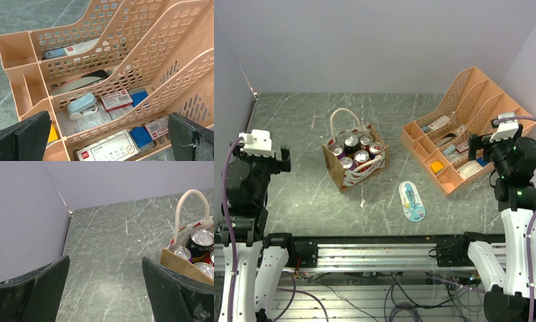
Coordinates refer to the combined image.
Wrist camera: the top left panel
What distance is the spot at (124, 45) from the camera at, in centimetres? About 47.1 cm from the camera.
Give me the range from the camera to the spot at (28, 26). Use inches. It's about 21.6 in away.
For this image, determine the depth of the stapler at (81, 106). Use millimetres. Close to 404 mm.
